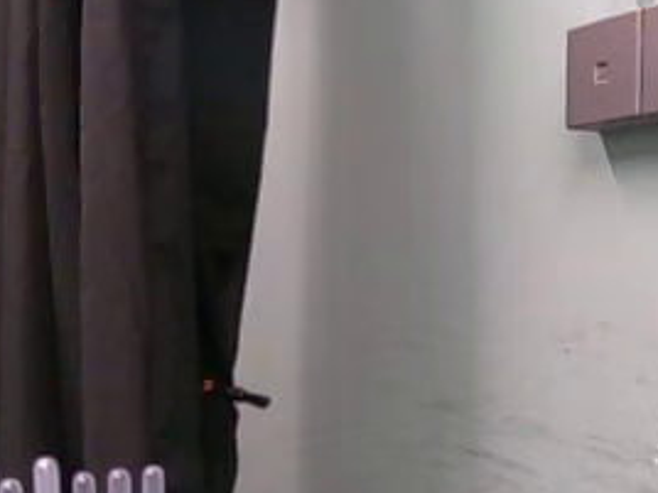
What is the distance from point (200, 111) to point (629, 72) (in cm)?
59.3

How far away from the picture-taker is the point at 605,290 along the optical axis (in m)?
0.86

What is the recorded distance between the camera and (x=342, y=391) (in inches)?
50.41

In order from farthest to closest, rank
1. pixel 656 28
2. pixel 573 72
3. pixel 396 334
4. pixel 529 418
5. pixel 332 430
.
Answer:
pixel 332 430, pixel 396 334, pixel 529 418, pixel 573 72, pixel 656 28

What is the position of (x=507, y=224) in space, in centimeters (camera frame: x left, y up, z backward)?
(-18.1, 2.1, -98.6)

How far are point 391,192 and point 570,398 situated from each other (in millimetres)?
390

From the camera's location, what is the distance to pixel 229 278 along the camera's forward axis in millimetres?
1278

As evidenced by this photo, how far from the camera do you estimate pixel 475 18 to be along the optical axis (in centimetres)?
104.7

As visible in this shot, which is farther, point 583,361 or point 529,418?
point 529,418

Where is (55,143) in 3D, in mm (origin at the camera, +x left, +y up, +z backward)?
(279, 103, -1024)

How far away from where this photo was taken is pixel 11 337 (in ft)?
3.47

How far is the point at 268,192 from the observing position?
1.50m

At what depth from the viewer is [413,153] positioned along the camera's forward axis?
1.14 m

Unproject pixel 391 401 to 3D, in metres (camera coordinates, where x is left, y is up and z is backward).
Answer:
(-0.077, -0.190, -1.171)

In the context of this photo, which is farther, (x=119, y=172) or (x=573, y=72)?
(x=119, y=172)

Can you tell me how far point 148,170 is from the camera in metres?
0.96

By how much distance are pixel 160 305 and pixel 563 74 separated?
443 mm

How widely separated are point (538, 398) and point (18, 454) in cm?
56.3

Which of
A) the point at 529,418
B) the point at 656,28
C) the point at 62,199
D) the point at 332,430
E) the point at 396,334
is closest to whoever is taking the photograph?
the point at 656,28

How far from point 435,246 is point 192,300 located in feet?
0.93

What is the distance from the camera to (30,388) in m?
1.05

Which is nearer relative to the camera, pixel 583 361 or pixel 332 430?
pixel 583 361

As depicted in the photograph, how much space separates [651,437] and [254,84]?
2.337 ft
